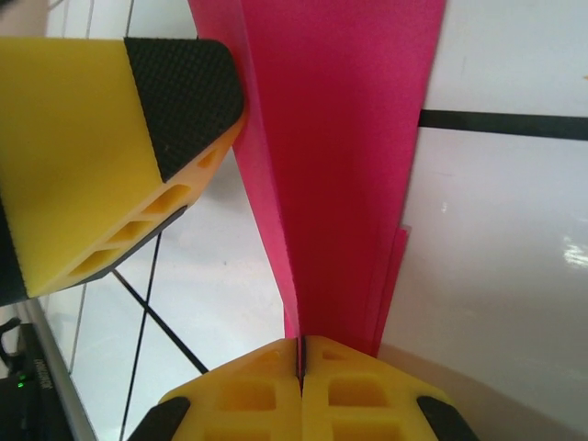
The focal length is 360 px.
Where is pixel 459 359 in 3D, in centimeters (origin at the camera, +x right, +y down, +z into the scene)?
(3.4, 2.8, 7.3)

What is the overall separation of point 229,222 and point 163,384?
0.085m

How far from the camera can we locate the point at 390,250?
0.277ft

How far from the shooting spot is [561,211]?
0.063m

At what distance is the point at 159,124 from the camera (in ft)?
0.229

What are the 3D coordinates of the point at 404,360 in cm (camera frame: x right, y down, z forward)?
(2.5, 3.1, 8.2)

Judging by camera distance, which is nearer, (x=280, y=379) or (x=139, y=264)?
(x=280, y=379)

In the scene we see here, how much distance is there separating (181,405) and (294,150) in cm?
6.1

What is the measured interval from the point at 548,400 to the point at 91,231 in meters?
0.090

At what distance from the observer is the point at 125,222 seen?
2.89 inches

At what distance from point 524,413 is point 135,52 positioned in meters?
0.098

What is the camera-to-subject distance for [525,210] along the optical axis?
0.067 m

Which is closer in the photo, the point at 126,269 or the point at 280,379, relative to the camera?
the point at 280,379

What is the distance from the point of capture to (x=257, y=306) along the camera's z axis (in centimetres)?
11.9

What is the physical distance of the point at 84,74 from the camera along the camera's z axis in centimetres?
6.9

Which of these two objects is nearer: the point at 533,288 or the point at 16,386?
the point at 533,288

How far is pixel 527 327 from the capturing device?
0.214 feet
